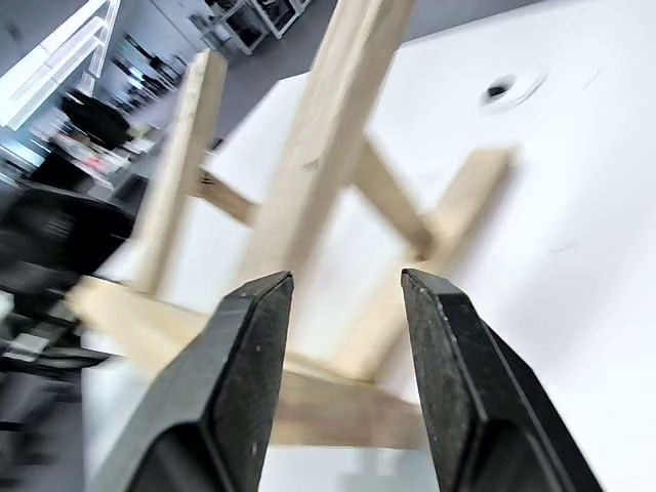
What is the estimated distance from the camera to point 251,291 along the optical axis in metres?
0.077

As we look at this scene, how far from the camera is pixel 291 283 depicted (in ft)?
0.320

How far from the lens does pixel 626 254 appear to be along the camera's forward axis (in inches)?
7.11

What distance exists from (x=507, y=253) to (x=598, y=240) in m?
0.050

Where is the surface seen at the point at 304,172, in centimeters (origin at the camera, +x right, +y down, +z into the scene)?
(-1.2, -3.8, 13.3)

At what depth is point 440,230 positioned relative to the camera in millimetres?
240

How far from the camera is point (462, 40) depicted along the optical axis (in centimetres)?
39.6

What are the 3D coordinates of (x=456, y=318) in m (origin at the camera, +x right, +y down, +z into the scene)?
(0.027, 0.012, 0.068)

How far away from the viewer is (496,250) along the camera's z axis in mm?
228

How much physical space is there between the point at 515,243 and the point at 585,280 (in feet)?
0.161

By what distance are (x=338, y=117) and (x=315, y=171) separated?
0.025 meters

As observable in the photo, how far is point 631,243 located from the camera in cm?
18.2

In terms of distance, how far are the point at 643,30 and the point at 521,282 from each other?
0.844 feet

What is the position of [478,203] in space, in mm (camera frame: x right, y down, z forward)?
(110, -44, 237)

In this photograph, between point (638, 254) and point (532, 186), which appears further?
point (532, 186)

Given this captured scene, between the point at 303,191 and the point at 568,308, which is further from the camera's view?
the point at 568,308

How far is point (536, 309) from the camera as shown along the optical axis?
19.2 centimetres

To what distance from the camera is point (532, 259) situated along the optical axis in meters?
0.210

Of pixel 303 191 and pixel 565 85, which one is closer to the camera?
pixel 303 191

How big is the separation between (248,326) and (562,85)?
0.346 meters

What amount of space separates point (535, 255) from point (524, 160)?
9.4 cm

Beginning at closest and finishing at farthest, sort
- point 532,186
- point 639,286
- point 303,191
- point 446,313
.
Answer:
1. point 446,313
2. point 303,191
3. point 639,286
4. point 532,186

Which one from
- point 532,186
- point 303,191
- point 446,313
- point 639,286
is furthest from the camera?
point 532,186
